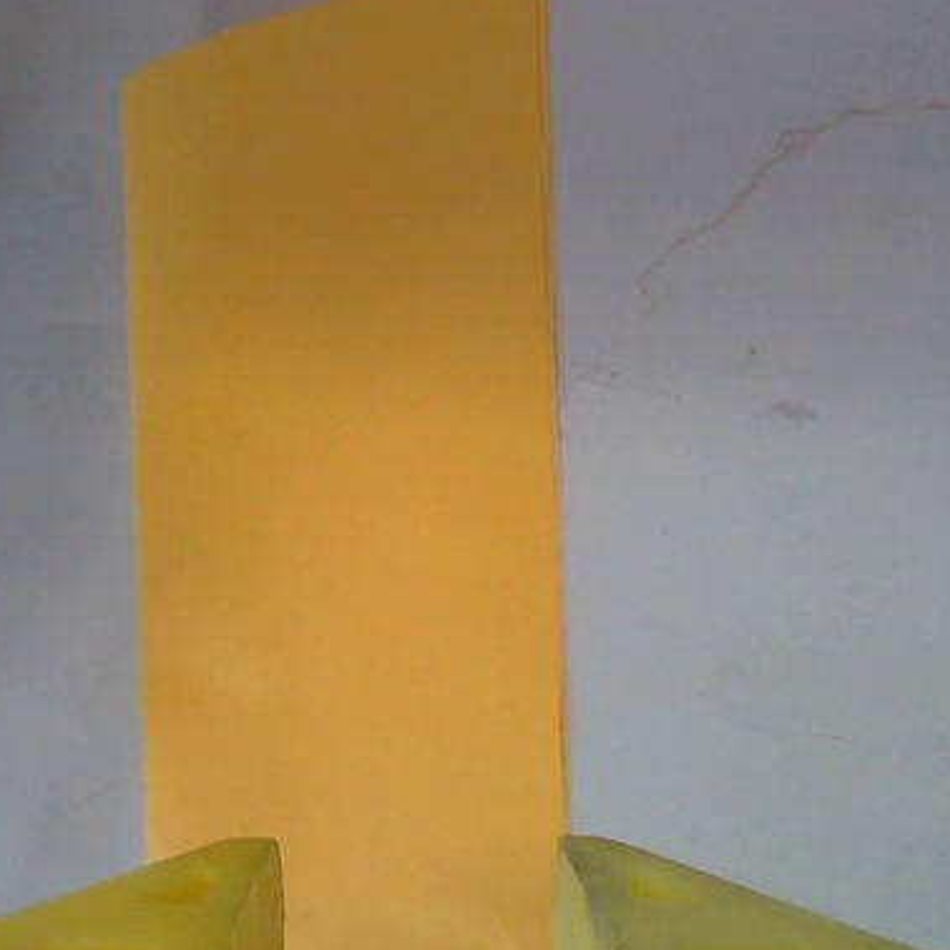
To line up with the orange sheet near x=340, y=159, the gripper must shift left.
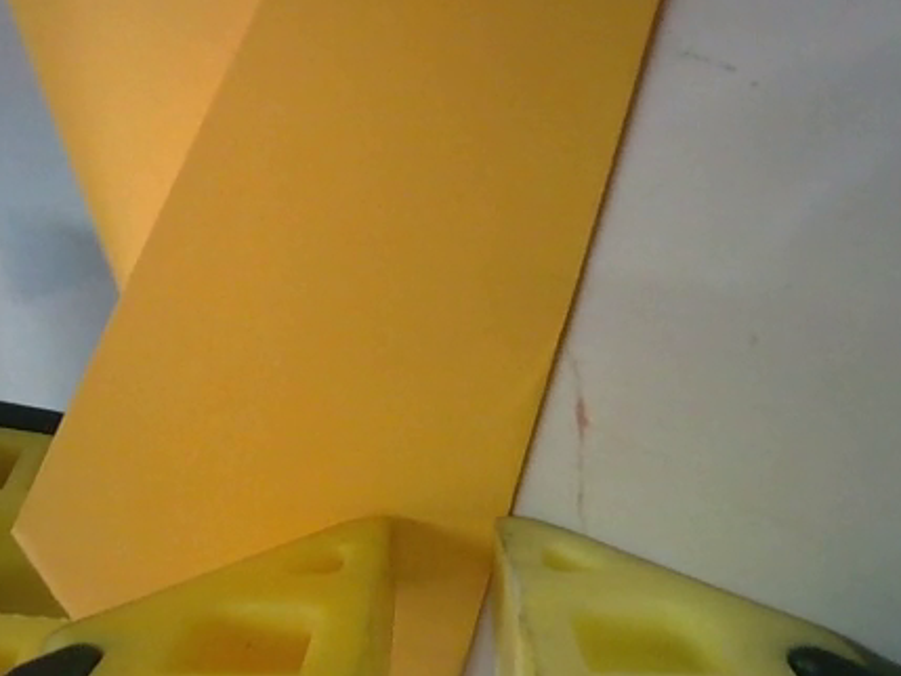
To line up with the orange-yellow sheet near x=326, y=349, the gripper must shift left.
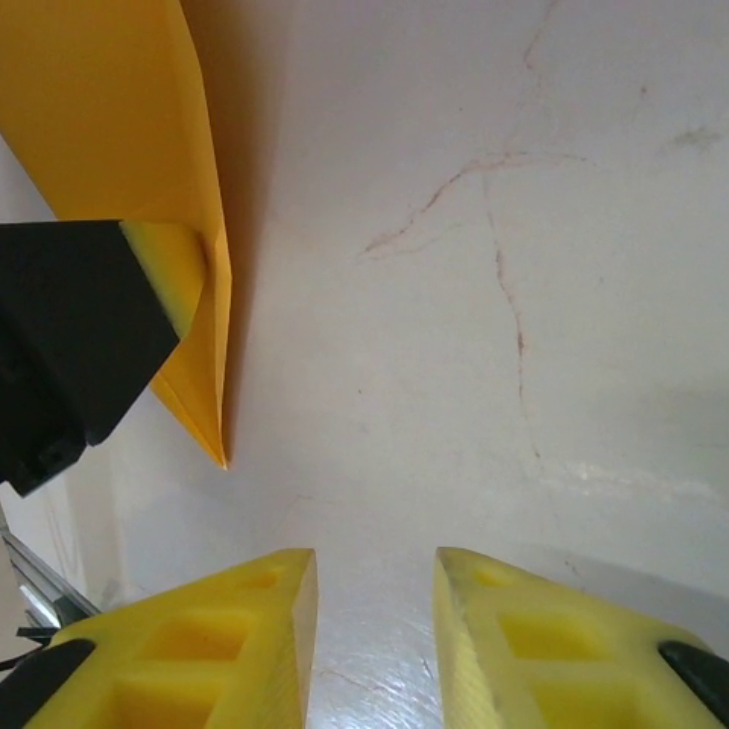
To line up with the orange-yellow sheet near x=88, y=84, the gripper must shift left.
